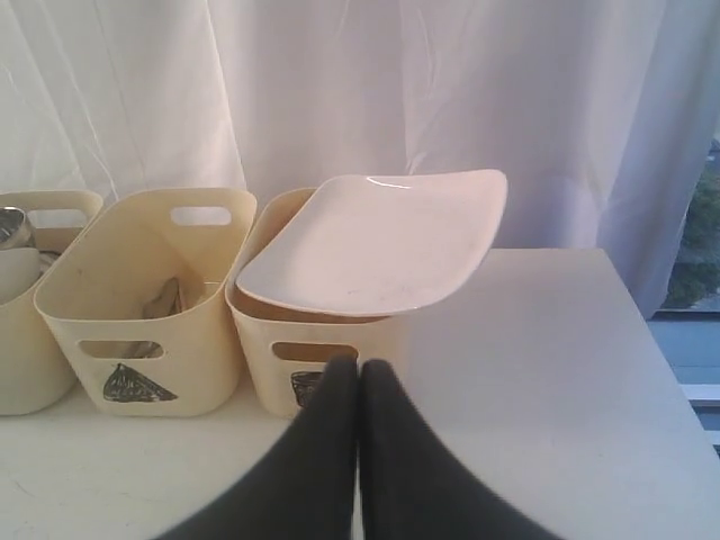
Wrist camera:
**Question:** Estimate how far from the lens point (128,168) is.
**Answer:** 0.826 metres.

**Question:** Which is nearer to the camera, would you say: point (142,367) or point (365,84)?
**Answer:** Point (142,367).

**Question:** does point (84,186) sit closer to the lens than point (465,407) does
**Answer:** No.

**Question:** Which object has the greater depth, point (262,230) or point (117,325)?
**Answer:** Point (262,230).

